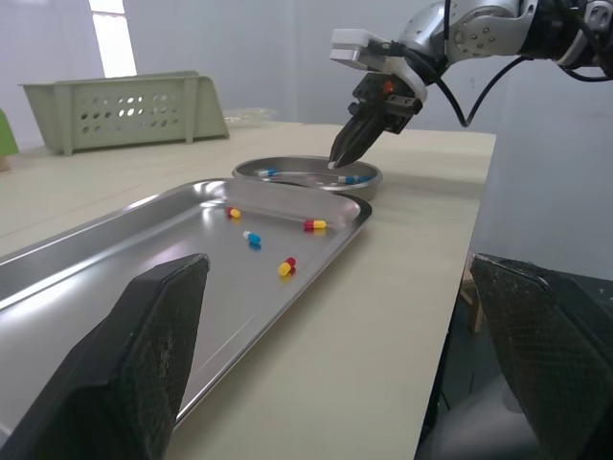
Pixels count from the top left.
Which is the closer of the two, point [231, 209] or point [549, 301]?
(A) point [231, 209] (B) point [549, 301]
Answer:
(B) point [549, 301]
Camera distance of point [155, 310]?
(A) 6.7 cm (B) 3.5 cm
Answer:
(A) 6.7 cm
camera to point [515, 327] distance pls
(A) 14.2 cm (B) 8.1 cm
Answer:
(B) 8.1 cm
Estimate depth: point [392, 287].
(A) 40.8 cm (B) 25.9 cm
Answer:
(B) 25.9 cm
